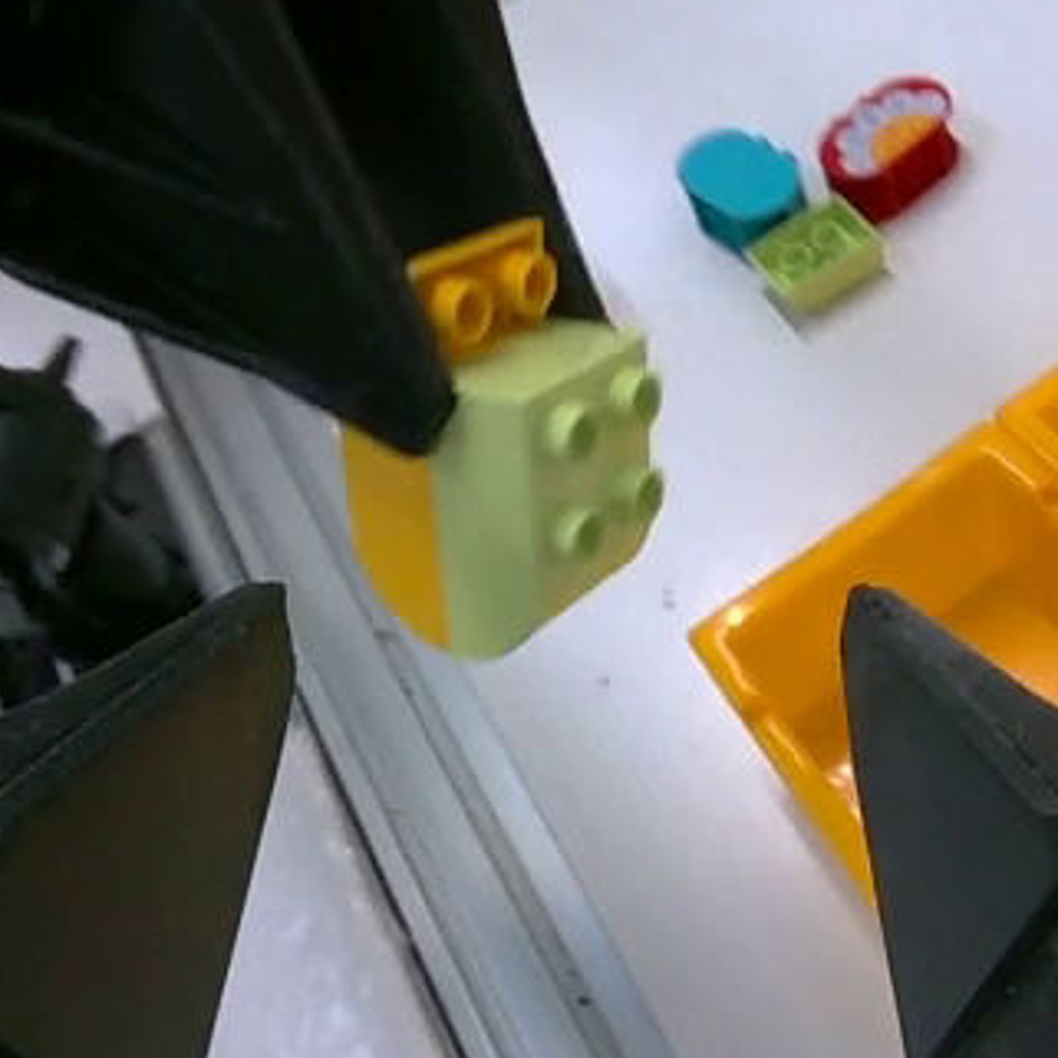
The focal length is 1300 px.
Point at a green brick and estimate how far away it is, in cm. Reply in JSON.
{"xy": [822, 252], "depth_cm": 54.2}
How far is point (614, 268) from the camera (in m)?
0.605
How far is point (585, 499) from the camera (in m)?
0.193
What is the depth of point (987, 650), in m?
0.449
